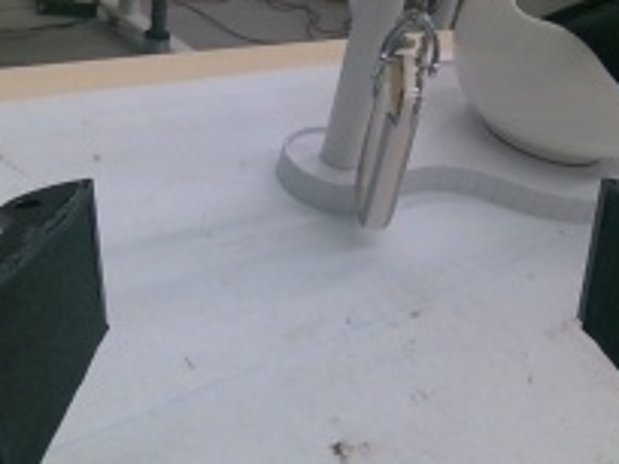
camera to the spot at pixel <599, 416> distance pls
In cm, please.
24.3
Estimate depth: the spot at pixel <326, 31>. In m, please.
2.350
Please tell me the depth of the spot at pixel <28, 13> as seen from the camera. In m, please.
1.969
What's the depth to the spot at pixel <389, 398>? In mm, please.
230
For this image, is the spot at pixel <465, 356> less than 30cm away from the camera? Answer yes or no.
Yes
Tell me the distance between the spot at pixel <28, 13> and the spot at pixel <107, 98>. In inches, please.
74.0
